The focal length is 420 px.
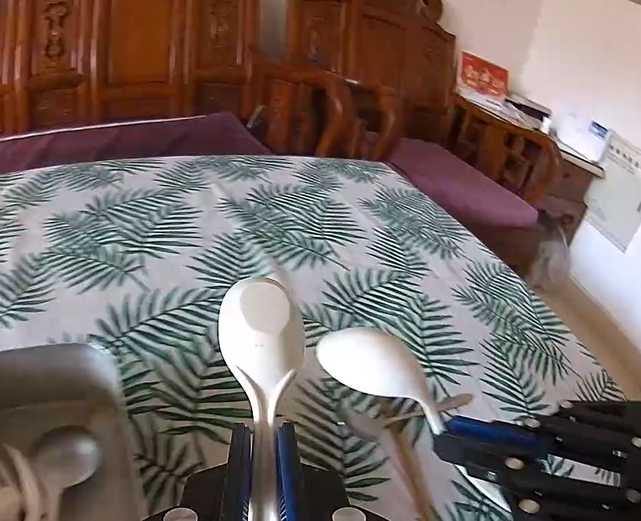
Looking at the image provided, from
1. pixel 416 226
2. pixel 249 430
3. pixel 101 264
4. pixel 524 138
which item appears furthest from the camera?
pixel 524 138

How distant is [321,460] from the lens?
0.251 m

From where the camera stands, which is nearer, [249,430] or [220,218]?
[249,430]

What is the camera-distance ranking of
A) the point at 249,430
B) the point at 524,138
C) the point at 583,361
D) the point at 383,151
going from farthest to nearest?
the point at 524,138
the point at 383,151
the point at 583,361
the point at 249,430

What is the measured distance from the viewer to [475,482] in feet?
0.843

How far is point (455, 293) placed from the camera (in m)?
0.468

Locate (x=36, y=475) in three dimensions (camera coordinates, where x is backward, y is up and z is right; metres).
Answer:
(-0.167, -0.112, -0.151)

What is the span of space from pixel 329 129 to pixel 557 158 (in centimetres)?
80.4

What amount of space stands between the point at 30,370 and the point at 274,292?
17.0cm

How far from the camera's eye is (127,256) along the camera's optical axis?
379 mm

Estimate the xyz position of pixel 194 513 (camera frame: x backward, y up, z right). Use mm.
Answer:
(-72, -51, -25)

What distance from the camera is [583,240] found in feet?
5.395

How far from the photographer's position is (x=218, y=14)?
1093 mm

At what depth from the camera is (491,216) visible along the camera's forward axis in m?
1.087

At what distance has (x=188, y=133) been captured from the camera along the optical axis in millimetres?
1024

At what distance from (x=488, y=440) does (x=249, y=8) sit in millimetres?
1314

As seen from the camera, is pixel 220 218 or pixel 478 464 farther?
pixel 220 218

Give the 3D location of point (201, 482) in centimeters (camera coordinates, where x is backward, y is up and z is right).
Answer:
(-8.7, -5.2, -2.7)

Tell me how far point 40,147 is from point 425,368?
0.979m

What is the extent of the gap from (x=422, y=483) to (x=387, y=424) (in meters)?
0.052

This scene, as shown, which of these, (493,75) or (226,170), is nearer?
(226,170)

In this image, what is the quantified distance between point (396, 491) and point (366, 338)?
0.370 ft

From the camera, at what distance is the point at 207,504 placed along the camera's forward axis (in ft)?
0.258
